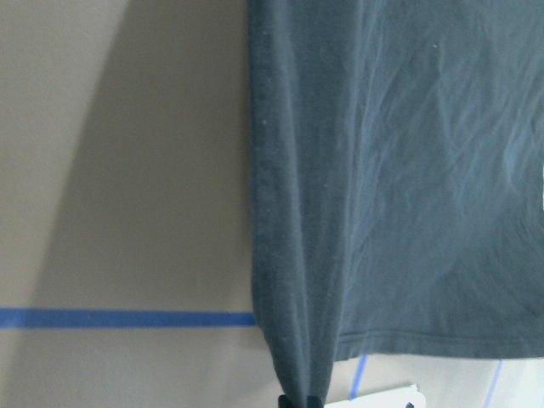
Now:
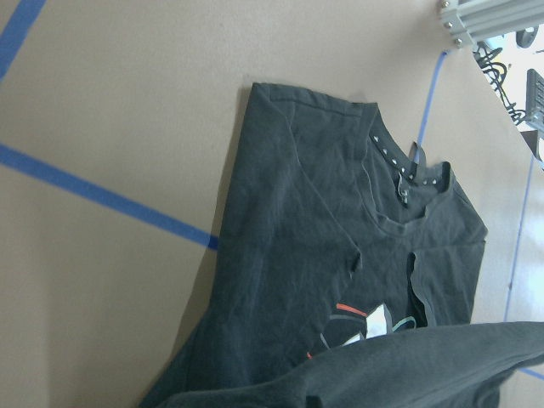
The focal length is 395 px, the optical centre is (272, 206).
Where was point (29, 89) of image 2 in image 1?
out of view
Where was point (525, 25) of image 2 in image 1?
out of view
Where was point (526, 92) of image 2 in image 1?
out of view
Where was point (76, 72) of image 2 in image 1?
out of view
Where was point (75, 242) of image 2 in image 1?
out of view
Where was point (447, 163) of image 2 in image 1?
out of view
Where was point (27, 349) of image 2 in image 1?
out of view
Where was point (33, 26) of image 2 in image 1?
out of view
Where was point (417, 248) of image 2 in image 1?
out of view
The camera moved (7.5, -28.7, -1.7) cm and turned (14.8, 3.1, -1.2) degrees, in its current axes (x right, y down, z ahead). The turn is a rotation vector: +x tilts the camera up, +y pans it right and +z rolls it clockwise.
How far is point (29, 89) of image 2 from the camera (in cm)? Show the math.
In image 1: out of view, so can't triangulate
Depth by eye ≈ 21.4 cm
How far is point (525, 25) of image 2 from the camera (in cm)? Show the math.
In image 1: out of view, so can't triangulate
Depth by eye ≈ 46.8 cm
